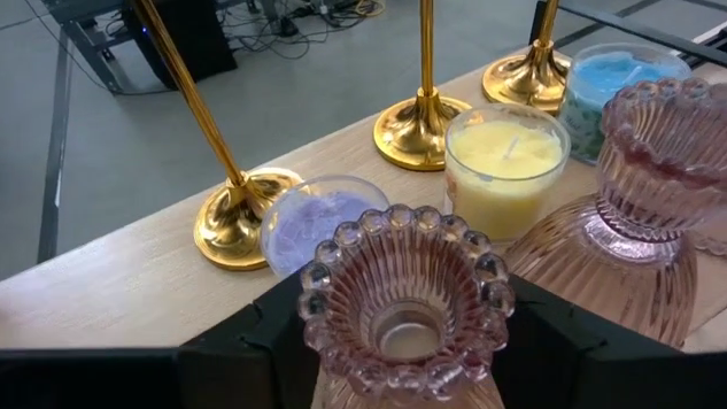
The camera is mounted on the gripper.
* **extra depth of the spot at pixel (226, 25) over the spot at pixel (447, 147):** 2587mm.
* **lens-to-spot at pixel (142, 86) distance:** 2457mm.
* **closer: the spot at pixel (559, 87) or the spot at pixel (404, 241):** The spot at pixel (404, 241).
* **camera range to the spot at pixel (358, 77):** 2212mm.
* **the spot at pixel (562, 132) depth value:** 163mm.
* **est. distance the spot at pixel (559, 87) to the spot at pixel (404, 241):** 212mm.
